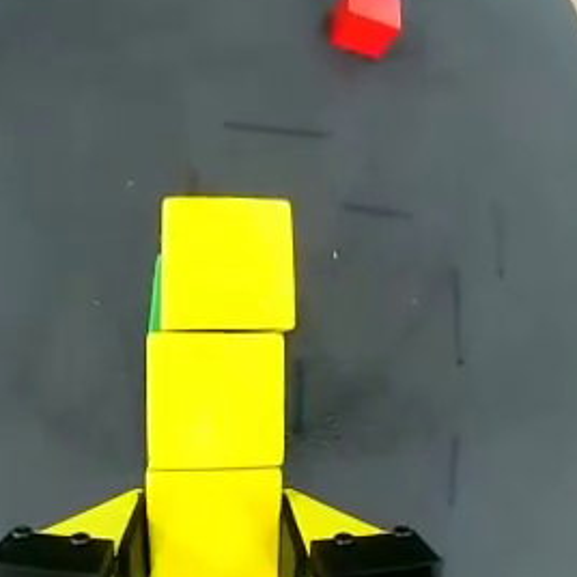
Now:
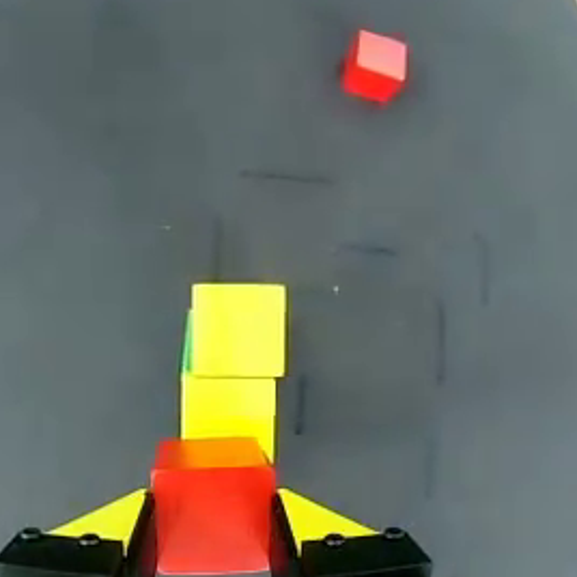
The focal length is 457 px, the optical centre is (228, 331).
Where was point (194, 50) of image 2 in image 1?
[168, 0]
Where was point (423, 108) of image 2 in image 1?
[418, 68]
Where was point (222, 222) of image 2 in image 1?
[198, 177]
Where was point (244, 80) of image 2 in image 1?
[223, 29]
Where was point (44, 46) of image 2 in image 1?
out of view
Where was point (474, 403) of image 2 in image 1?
[495, 391]
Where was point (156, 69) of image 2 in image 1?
[124, 18]
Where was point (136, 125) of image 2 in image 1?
[99, 73]
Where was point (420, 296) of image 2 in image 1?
[431, 265]
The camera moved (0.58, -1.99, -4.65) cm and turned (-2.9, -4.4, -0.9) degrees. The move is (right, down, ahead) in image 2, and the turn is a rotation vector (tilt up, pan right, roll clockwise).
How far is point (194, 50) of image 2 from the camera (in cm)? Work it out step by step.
Same point in image 1: (168, 0)
Lens distortion: too large to triangulate
Depth ≈ 23.6 cm
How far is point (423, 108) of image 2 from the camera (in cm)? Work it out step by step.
Same point in image 1: (418, 68)
Lens distortion: too large to triangulate
Depth ≈ 24.3 cm
